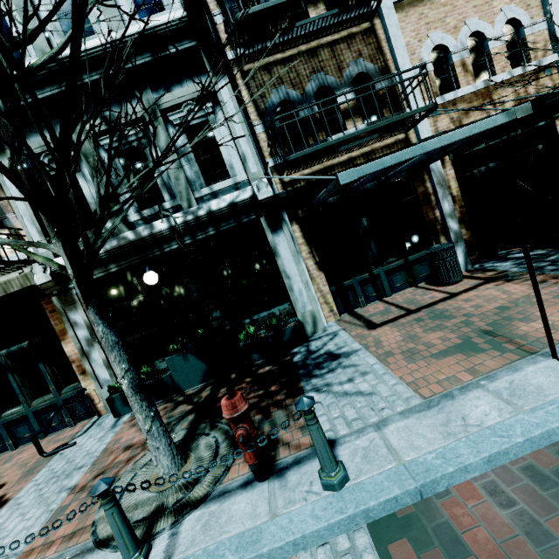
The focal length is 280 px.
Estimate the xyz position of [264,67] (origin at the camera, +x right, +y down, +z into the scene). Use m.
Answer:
(-0.35, -4.91, 6.48)

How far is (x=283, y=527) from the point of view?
7.84ft

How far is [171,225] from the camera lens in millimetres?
6121

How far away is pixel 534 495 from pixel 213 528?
268 centimetres

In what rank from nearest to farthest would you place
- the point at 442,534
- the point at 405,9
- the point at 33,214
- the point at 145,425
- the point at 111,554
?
the point at 442,534, the point at 111,554, the point at 145,425, the point at 33,214, the point at 405,9

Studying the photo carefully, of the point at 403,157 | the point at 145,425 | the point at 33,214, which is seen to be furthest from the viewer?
the point at 33,214

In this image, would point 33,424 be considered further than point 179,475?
Yes

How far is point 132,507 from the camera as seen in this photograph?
3.29 m

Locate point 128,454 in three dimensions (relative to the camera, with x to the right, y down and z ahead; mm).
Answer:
(-2455, 2854, 4555)

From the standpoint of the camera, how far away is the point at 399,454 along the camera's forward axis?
2.67 meters

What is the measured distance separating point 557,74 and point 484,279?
5788 millimetres

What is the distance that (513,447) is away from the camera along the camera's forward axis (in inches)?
92.7

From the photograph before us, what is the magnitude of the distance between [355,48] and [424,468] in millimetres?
8258

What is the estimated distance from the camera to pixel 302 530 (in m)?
2.30

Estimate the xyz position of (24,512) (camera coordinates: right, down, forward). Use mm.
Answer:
(-3665, 3351, 4023)

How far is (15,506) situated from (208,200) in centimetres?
625

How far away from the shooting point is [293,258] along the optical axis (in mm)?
6551

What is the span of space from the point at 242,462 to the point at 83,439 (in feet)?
14.4

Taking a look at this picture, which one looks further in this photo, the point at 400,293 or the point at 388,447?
the point at 400,293

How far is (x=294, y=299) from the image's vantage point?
21.6 feet

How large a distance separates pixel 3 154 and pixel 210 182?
170 inches

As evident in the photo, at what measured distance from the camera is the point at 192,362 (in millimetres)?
6098
